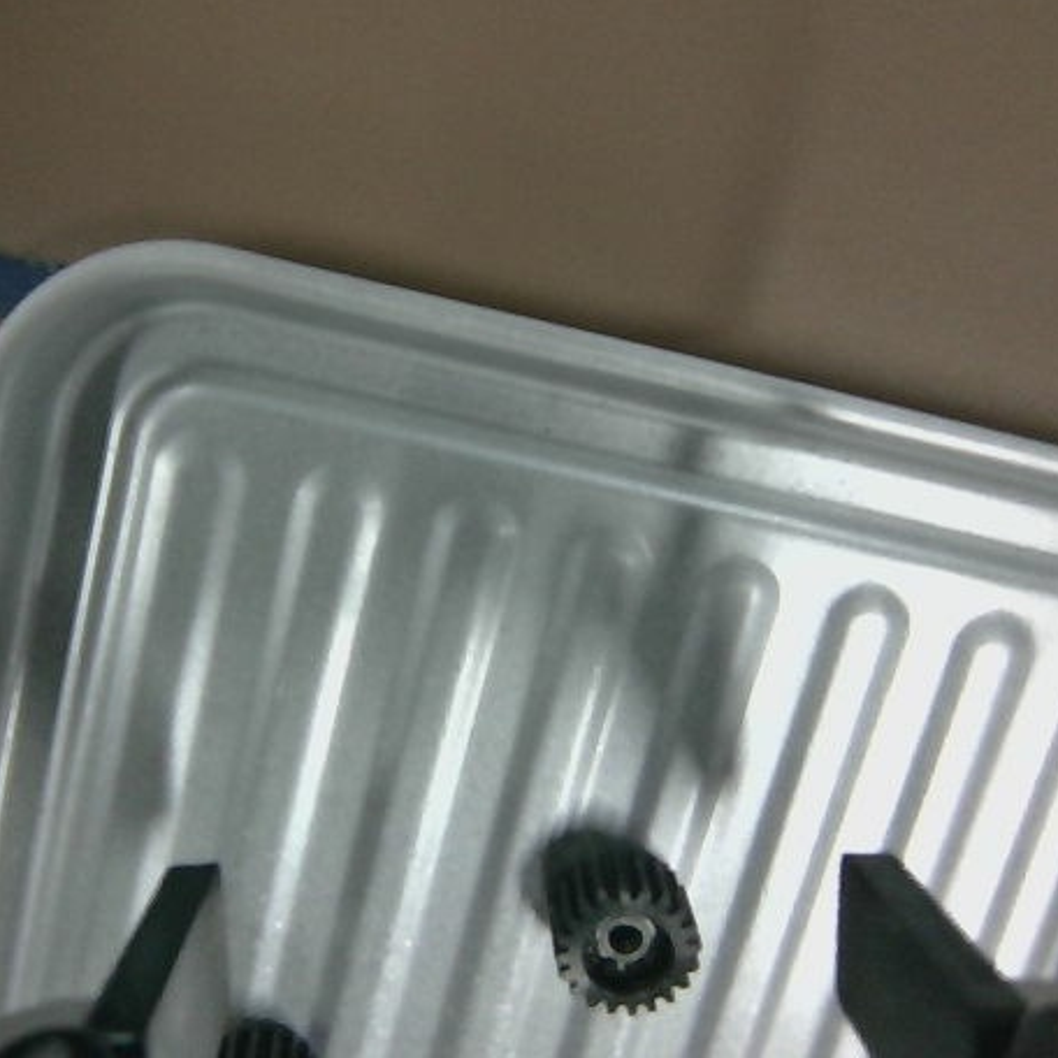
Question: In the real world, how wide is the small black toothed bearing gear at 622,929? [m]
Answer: 0.020

